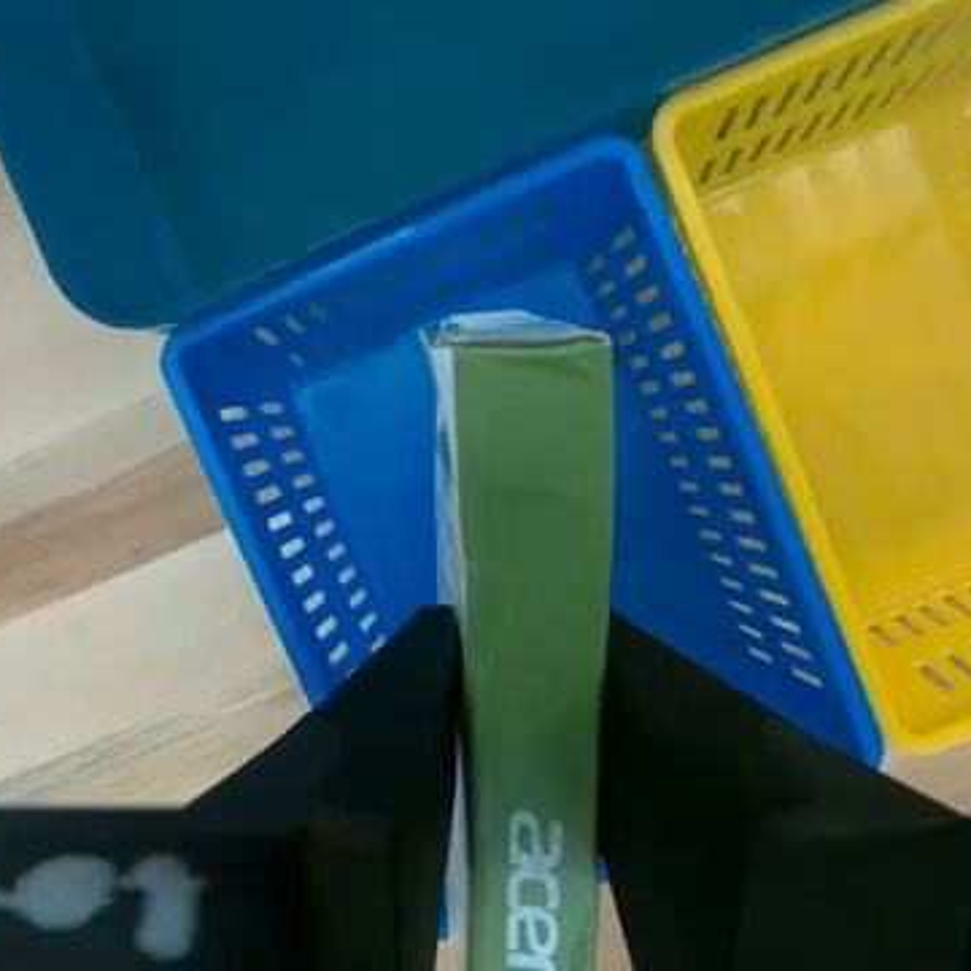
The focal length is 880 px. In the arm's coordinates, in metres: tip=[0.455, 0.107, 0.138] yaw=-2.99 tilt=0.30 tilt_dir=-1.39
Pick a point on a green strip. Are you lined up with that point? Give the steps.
Green strip: at (524, 543)
Where the gripper would land: (524, 646)
Error right in the picture ≈ -0.002 m
Error up in the picture ≈ 0.016 m
Picture right, in the arm's axes = (cos(yaw), sin(yaw)) = (cos(-2.99), sin(-2.99)) = (-0.989, -0.151)
Picture up, in the arm's axes = (-sin(yaw), cos(yaw)) = (0.151, -0.989)
Move = error right × picture right + error up × picture up = -0.002 × (-0.989, -0.151) + 0.016 × (0.151, -0.989) = (0.004, -0.016) m
Target = tip + move = (0.455, 0.107) + (0.004, -0.016) = (0.459, 0.091) m
Length of the move = √(0.004² + (-0.016)²) = 0.016 m
Lined up (within 0.02 m)? 0.016 < 0.02, so yes
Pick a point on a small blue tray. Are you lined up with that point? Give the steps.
Small blue tray: at (281, 446)
Where the gripper would land: (524, 646)
Error right in the picture ≈ -0.054 m
Error up in the picture ≈ 0.025 m
Picture right, in the arm's axes = (cos(yaw), sin(yaw)) = (cos(-2.99), sin(-2.99)) = (-0.989, -0.151)
Picture up, in the arm's axes = (-sin(yaw), cos(yaw)) = (0.151, -0.989)
Move = error right × picture right + error up × picture up = -0.054 × (-0.989, -0.151) + 0.025 × (0.151, -0.989) = (0.057, -0.017) m
Target = tip + move = (0.455, 0.107) + (0.057, -0.017) = (0.512, 0.090) m
Length of the move = √(0.057² + (-0.017)²) = 0.059 m
Lined up (within 0.02 m)? 0.059 ≥ 0.02, so no
